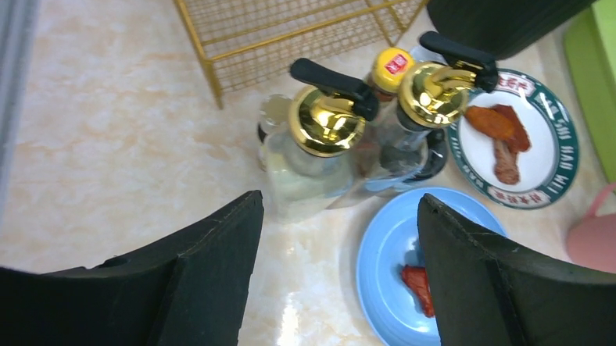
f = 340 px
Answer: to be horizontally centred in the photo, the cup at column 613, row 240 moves left.
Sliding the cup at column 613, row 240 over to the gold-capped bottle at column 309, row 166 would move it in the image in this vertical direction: up.
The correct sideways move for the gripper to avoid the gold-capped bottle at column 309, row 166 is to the right.
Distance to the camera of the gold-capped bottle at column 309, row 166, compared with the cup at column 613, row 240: closer.
